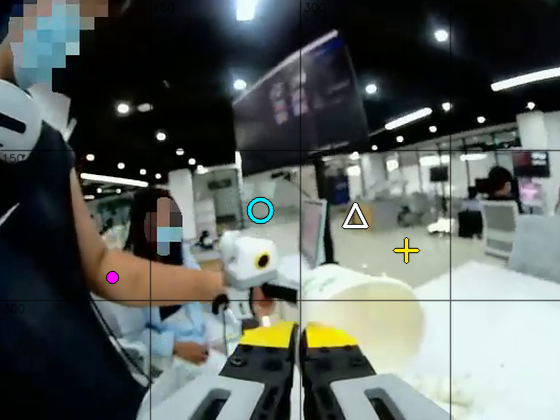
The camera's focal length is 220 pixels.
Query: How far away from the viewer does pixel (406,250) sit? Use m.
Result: approx. 3.6m
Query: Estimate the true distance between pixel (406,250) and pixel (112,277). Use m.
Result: approx. 4.3m
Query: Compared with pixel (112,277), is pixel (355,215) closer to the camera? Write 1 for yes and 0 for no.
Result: 0
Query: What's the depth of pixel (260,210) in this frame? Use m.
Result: approx. 6.6m
